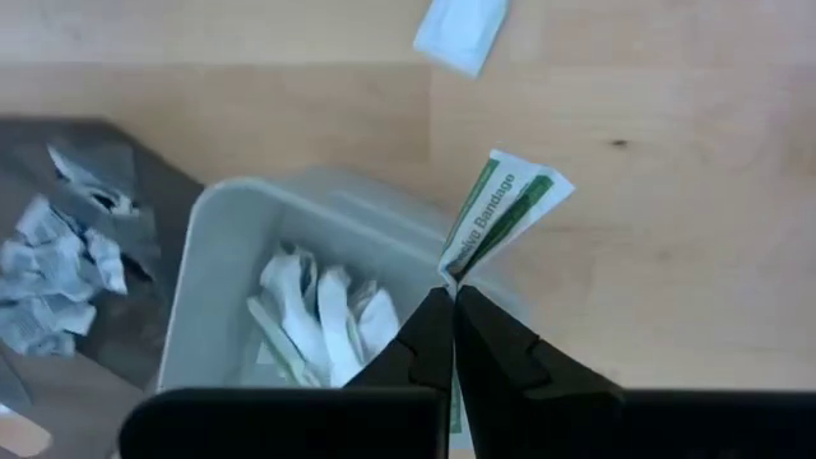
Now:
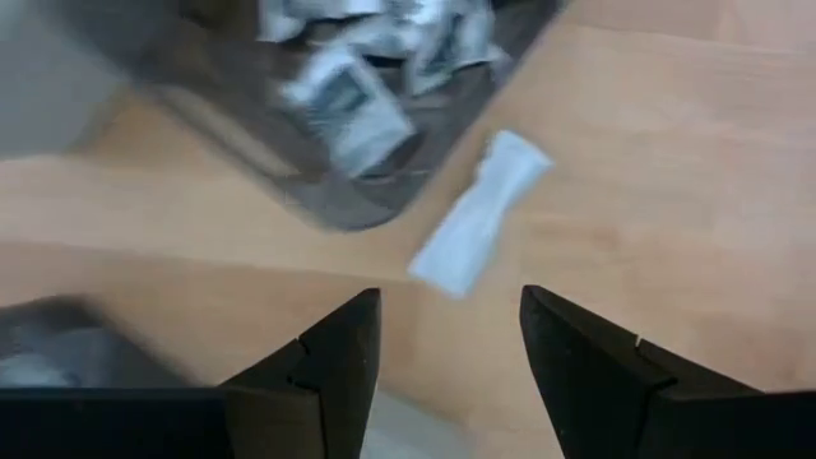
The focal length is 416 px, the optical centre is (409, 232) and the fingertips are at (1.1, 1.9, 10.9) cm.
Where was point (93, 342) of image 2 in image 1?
[122, 156]
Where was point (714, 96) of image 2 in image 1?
out of view
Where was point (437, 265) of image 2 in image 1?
[447, 34]
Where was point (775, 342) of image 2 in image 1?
out of view
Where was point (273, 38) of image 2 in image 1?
out of view
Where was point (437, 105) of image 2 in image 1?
out of view
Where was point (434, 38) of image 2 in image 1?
out of view
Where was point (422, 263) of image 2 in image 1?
[429, 33]
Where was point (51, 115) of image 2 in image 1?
out of view
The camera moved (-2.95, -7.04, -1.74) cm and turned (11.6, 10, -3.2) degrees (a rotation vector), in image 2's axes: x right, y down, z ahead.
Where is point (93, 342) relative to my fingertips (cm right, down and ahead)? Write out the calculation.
Same point in image 1: (122, 156)
Lens distortion: small
With the camera's turn undone = (122, 156) rotated by (-11.6, -10, 3.2) degrees = (11, 216)
Parallax in y = 216 - 342 = -126 px
Pixels from centre = 216 - 232 = -16 px
Depth = (focal length · move down - pixels from centre · move ahead) / parallax = (416 · (-7.04) - (-16) · (-1.74)) / (-126) = (-2928.64 - 27.84) / (-126) = -2956.48 / (-126) = 23.5 cm
Right of the camera ≈ -18.1 cm
Down from the camera ≈ 6.3 cm
Offset = (right, down, depth) - fingertips = (-18.1, 6.3, 23.5) - (1.1, 1.9, 10.9) = (-19.2, 4.4, 12.6) cm
If I closed now, would that point be between the fingertips? no
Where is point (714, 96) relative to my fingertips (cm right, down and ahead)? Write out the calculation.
Same point in image 1: out of view, so can't triangulate
Estimated depth ≈ 21.4 cm
Right of the camera ≈ 15.9 cm
Down from the camera ≈ -7.1 cm
Offset = (right, down, depth) - fingertips = (15.9, -7.1, 21.4) - (1.1, 1.9, 10.9) = (14.8, -9.0, 10.5) cm
If I closed now, would that point be between the fingertips? no
